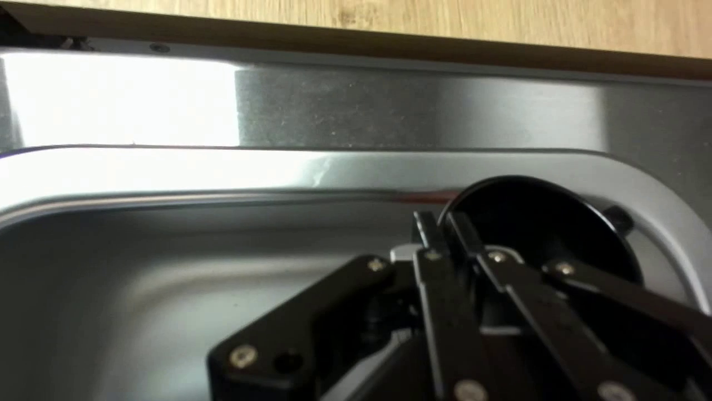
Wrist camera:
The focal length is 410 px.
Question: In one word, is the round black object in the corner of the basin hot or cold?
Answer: Unknown

Question: Between the spot at pixel column 359, row 147 and the sink at column 183, row 239, how far is it? In m, please.
Answer: Around 0.103 metres, point to point.

Question: Can you tell how far the spot at pixel column 216, row 325 is from the camera? In m, please.
Answer: Roughly 0.210 metres.

Question: Camera-to-sink at column 183, row 239 range? In m, please.
Answer: 0.210 metres from the camera.

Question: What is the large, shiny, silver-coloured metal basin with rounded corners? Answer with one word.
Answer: Sink

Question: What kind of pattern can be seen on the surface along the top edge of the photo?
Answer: It has a light brown wood grain pattern.

Question: Need the farther of the spot at pixel column 153, row 346 and the spot at pixel column 688, row 78 from the camera.
Answer: I think the spot at pixel column 688, row 78.

